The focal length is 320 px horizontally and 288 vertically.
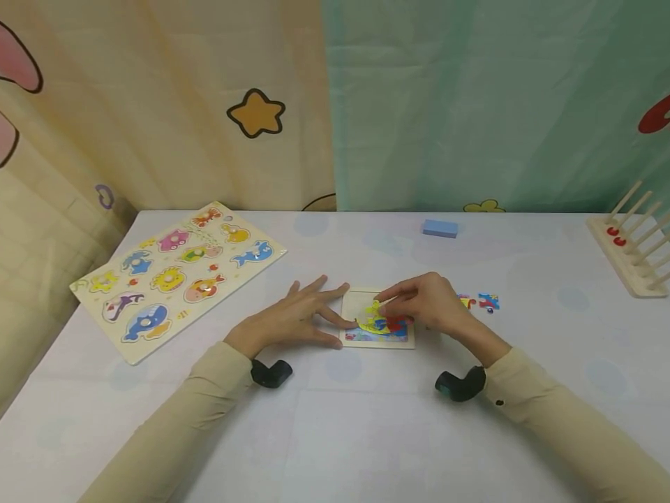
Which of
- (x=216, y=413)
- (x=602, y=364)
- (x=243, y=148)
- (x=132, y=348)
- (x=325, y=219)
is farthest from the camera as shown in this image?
(x=325, y=219)

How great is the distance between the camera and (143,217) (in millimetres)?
668

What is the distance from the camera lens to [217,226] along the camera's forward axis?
0.641 meters

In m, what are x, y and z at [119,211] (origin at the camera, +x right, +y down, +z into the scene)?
(-0.463, -0.096, 0.728)

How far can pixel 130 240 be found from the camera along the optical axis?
62.8 centimetres

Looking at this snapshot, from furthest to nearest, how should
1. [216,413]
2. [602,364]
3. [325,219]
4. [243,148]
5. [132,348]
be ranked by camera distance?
[325,219], [243,148], [132,348], [602,364], [216,413]

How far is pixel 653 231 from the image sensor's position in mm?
507

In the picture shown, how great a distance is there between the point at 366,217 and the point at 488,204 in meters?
0.246

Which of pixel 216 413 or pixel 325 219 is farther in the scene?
pixel 325 219

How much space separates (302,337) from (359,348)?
9.0 centimetres

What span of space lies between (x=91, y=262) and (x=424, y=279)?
604mm

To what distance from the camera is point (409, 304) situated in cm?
42.1

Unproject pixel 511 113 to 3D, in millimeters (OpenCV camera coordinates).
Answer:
(266, -230, 475)

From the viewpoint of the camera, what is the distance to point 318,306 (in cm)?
44.6

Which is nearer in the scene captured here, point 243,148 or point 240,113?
point 240,113

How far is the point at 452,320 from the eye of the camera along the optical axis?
14.50 inches

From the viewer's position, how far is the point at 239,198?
2.217 feet

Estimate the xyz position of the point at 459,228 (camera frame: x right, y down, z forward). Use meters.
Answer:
(0.233, -0.047, 0.595)

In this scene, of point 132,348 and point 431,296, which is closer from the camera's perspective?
point 431,296

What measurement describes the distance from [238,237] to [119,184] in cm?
25.8

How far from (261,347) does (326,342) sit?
0.093 metres

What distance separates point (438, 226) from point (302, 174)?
277 mm

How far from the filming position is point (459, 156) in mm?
544
